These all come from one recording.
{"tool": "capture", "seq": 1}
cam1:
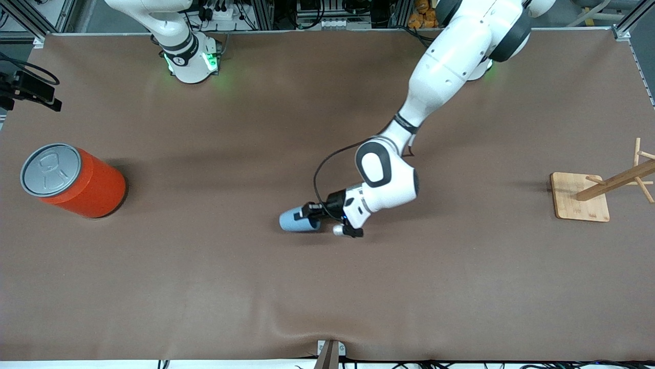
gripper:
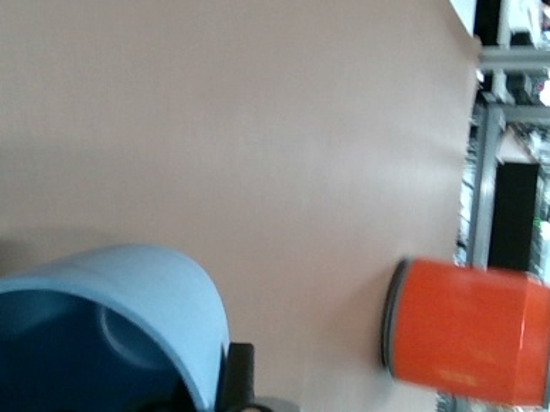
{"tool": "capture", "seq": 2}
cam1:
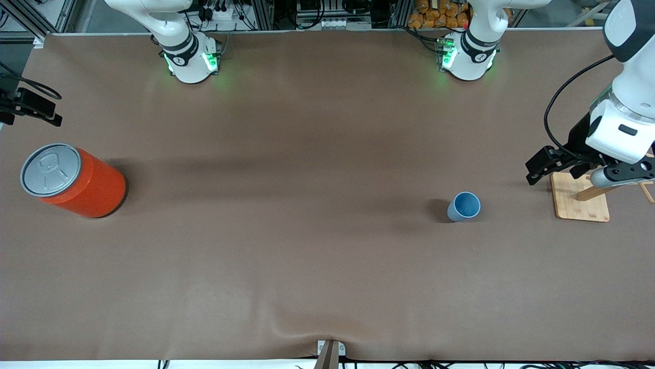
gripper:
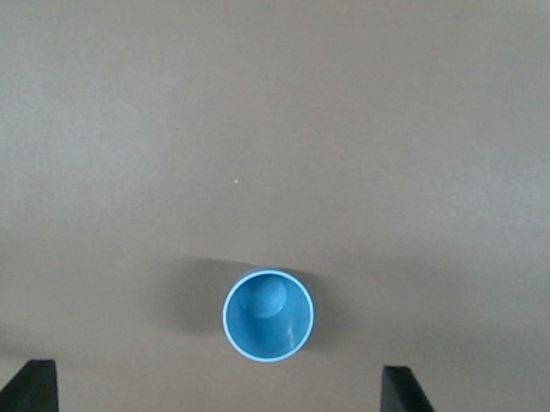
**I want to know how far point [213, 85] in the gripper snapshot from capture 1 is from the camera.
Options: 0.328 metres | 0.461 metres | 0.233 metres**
0.328 metres

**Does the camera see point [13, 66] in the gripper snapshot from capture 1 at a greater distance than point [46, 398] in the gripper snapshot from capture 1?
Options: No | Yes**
Yes

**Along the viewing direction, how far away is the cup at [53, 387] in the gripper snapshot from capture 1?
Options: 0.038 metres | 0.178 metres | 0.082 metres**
0.178 metres

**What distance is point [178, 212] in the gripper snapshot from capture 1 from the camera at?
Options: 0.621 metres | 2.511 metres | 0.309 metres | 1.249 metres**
0.309 metres

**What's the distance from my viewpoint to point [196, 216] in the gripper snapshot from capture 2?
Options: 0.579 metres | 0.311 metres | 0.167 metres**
0.579 metres

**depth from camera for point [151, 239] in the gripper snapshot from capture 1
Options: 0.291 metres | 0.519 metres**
0.291 metres

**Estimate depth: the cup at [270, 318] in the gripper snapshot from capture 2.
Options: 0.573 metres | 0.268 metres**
0.573 metres

